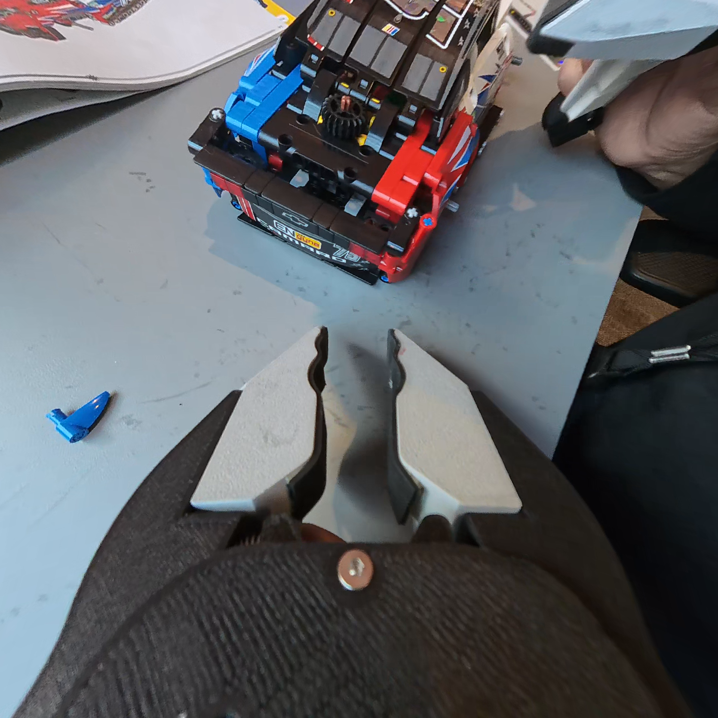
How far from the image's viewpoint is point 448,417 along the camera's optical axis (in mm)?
84

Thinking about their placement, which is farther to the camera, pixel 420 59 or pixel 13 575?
pixel 420 59

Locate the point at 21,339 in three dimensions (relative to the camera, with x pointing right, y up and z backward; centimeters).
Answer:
(-15.7, 0.9, -14.0)

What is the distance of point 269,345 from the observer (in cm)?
15.6

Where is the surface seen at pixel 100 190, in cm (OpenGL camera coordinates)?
(-14.5, 9.5, -16.9)

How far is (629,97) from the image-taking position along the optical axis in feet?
0.600

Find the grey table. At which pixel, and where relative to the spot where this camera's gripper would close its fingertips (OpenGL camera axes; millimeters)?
[155, 291], offset (-105, 20, -4)

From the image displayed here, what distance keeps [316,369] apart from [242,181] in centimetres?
9.1

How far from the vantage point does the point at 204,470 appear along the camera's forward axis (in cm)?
7.0

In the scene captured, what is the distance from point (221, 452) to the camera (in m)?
0.074

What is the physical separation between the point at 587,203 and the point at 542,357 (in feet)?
0.445

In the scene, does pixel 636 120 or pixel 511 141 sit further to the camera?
pixel 511 141

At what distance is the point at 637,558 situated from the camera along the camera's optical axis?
0.140 metres

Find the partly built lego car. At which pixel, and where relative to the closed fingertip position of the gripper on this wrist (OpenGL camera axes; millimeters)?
(338,155), offset (-9, 76, 18)

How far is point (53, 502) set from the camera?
0.405 feet

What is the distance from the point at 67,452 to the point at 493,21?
1.005 ft

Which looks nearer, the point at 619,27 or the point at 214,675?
the point at 214,675

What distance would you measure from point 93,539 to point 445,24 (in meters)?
0.276

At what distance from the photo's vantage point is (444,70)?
0.139 m
